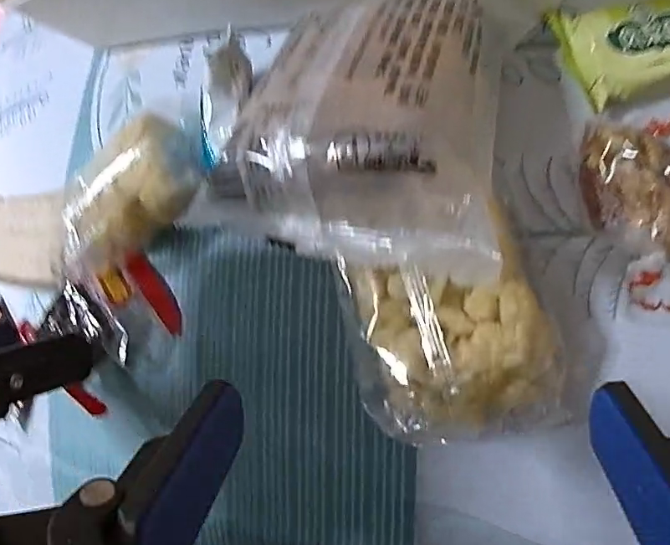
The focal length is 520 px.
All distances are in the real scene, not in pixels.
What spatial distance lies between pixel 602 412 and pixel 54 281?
0.28 meters

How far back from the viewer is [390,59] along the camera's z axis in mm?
145

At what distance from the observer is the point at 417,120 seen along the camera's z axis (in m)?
0.13

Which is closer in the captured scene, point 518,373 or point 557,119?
point 518,373

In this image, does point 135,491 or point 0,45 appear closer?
point 135,491

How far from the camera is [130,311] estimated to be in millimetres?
243

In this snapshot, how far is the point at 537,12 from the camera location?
17.2 centimetres

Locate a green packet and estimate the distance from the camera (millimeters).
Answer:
(649, 48), 149 millimeters

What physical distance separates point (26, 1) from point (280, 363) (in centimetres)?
23.8

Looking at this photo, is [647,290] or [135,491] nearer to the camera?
[135,491]

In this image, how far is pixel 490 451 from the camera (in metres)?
0.17

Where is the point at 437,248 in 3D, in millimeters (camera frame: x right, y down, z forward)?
(26, -6, 128)

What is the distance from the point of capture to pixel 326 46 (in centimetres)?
16.1

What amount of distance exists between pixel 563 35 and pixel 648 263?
93 millimetres

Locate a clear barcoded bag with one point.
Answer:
(380, 107)

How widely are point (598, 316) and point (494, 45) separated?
0.358ft

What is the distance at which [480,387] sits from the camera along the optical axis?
151mm

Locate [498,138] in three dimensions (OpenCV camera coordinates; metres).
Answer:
(0.062, -0.052, 0.186)

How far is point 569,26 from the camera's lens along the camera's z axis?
165 millimetres
